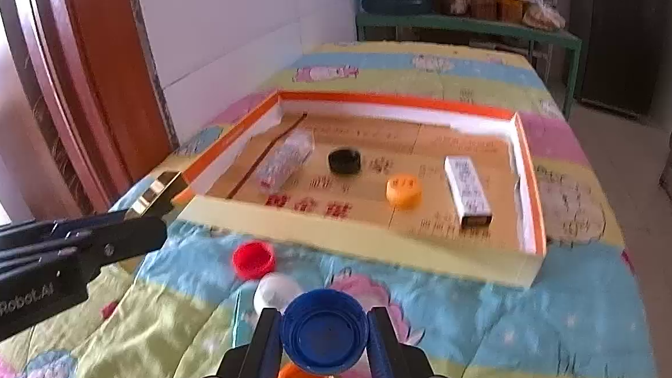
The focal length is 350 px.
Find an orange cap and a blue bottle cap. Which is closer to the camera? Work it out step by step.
Orange cap: at (404, 189), depth ≈ 28.3 cm
Blue bottle cap: at (324, 324), depth ≈ 12.3 cm
Compare the depths: 12.3 < 28.3
Answer: blue bottle cap
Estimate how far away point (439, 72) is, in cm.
56.0
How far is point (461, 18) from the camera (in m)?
1.01
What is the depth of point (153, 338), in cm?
21.2
